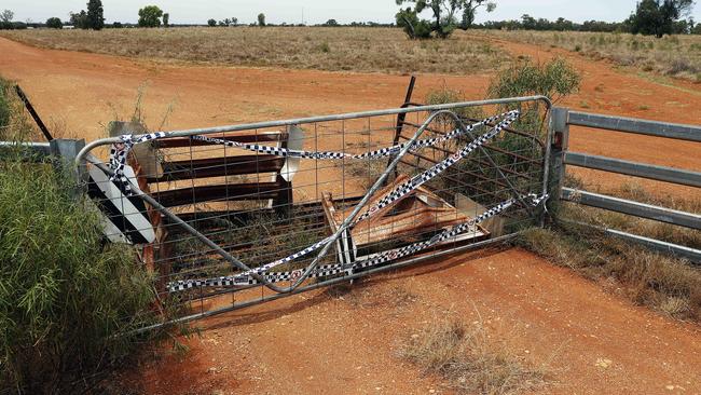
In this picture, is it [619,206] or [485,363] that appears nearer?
[485,363]

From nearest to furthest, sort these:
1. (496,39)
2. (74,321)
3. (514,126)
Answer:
(74,321)
(514,126)
(496,39)

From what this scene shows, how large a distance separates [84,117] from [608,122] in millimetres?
12989

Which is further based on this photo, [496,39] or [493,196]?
[496,39]

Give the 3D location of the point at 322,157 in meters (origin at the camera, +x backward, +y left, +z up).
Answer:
(-5.62, 0.26, 0.38)

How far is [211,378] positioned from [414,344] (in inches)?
59.3

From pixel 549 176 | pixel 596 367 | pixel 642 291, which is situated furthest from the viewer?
pixel 549 176

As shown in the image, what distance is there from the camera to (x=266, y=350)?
448 cm

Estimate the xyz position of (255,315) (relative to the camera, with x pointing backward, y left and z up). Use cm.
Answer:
(-499, 80, -100)

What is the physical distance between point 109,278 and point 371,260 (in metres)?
2.52

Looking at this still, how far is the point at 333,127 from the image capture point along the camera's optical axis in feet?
43.7

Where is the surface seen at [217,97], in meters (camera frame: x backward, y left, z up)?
(-19.44, 4.37, 3.28)

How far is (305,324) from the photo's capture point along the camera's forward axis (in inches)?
192

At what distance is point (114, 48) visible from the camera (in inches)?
1738

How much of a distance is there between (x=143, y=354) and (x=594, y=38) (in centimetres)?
5597

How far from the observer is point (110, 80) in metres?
23.2

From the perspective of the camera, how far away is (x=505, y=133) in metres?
7.73

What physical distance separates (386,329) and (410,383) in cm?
76

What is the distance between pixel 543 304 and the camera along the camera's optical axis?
17.2 feet

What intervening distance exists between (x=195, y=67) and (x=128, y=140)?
2780 cm

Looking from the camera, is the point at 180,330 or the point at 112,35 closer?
the point at 180,330

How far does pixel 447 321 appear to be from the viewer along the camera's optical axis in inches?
185

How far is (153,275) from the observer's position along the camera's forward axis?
434 centimetres
